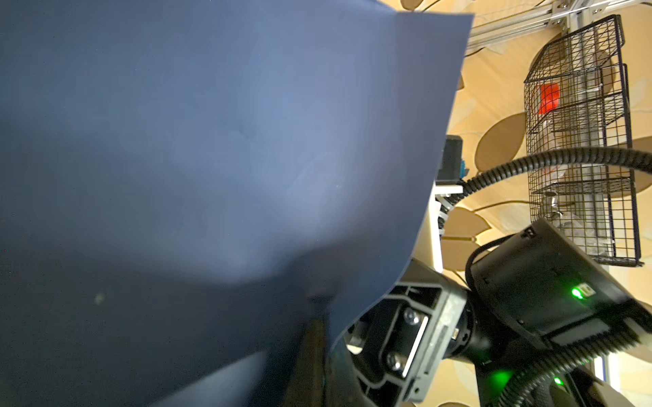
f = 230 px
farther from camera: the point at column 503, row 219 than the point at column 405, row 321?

yes

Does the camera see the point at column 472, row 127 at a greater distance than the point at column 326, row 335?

yes

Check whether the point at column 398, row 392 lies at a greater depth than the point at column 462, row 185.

no

